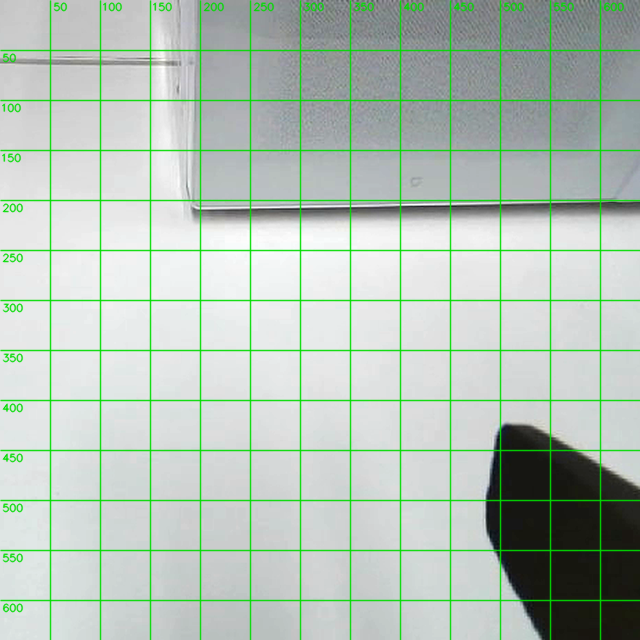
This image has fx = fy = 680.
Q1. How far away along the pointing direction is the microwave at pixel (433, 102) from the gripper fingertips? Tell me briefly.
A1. 38.0 cm along the approach axis.

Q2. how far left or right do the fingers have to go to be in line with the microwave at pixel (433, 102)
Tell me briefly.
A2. It comes to 14.9 cm right.

